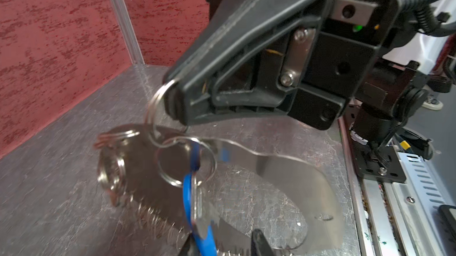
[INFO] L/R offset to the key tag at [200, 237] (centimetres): left: 1.1
